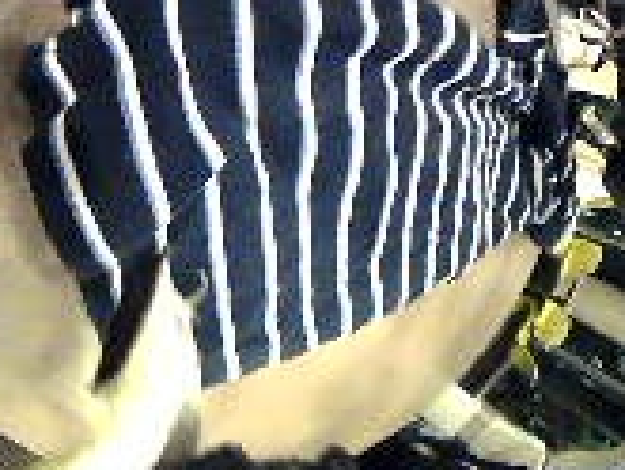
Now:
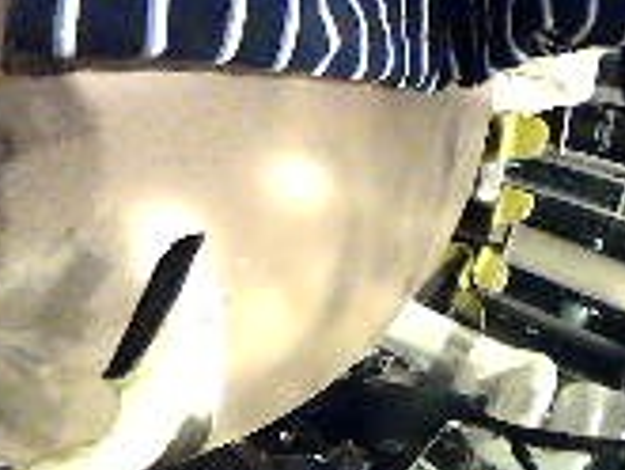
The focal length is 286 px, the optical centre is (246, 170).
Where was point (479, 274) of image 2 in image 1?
[540, 327]
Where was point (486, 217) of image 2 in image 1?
[555, 271]
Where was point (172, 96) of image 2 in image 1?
[328, 352]
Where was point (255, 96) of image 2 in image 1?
[365, 337]
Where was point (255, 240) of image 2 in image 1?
[350, 389]
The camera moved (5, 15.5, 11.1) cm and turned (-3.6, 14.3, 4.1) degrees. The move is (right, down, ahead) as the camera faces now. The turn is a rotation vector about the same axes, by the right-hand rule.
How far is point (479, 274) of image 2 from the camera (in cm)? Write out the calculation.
In image 1: (540, 327)
Lens distortion: too large to triangulate
Depth ≈ 256.1 cm
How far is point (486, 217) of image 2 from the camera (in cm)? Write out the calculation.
In image 1: (555, 271)
Lens distortion: too large to triangulate
Depth ≈ 249.7 cm
